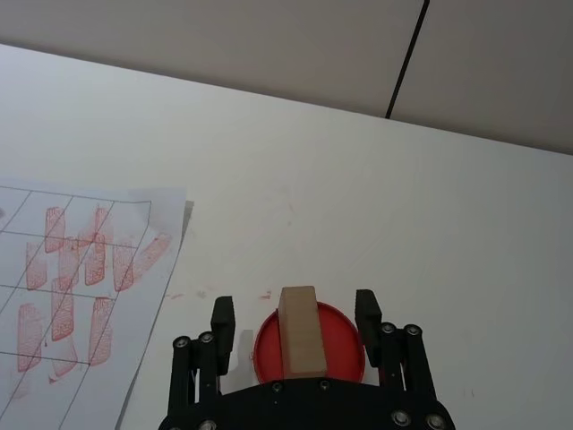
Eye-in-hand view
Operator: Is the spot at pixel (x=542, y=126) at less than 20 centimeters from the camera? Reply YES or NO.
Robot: NO
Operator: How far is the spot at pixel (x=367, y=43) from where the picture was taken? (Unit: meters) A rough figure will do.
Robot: 0.33 meters
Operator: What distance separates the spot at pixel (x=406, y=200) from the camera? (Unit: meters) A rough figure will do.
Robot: 0.29 meters
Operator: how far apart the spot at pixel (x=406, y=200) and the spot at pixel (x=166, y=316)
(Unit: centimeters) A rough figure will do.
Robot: 20 centimeters
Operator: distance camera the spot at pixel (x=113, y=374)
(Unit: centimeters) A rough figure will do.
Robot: 20 centimeters
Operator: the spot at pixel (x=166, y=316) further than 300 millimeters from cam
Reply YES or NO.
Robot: NO
